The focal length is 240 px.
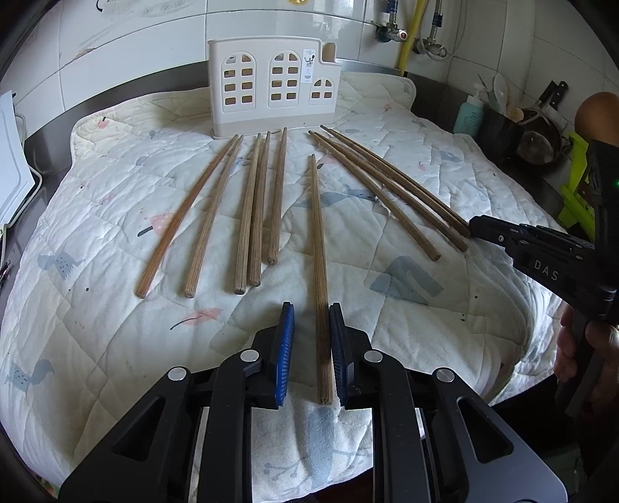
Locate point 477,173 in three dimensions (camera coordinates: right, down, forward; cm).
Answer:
(25.7, -11.8, 29.0)

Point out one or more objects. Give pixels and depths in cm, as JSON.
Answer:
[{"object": "white house-shaped utensil holder", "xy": [270, 85], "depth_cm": 25.4}, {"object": "quilted mat", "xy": [115, 216], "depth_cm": 16.5}]

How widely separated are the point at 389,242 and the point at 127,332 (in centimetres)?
18.7

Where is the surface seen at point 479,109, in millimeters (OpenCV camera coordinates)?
(405, -341, 393)

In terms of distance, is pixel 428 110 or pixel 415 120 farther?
pixel 428 110

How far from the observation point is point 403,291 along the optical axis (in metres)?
0.14

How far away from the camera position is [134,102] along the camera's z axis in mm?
277

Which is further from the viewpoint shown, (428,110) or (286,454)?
(428,110)

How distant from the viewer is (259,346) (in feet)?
0.28

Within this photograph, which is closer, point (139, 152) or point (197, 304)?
point (197, 304)

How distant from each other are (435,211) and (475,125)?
1.458 ft

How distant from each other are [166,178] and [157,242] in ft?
0.32

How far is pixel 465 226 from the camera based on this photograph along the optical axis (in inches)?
7.42

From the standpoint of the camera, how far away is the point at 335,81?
0.29m

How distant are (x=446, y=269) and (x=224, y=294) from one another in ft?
0.50

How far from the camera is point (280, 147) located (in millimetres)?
261

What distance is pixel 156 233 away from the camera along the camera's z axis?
155 mm

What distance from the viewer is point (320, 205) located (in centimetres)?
19.2
